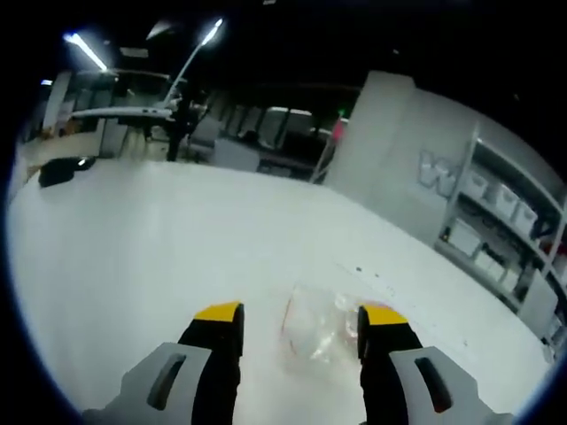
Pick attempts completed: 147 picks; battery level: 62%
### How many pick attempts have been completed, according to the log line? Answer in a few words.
147 picks

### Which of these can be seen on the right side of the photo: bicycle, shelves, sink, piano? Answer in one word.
Shelves

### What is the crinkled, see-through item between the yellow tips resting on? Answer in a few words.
A white surface

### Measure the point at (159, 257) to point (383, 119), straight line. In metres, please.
They're about 2.985 m apart.

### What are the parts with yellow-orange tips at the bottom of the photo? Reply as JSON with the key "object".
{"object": "gripper fingers"}

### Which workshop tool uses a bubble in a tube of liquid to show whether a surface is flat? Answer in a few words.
A spirit level

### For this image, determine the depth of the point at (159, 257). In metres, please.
The depth is 0.148 m.

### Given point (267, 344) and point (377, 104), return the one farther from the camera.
The more distant is point (377, 104).

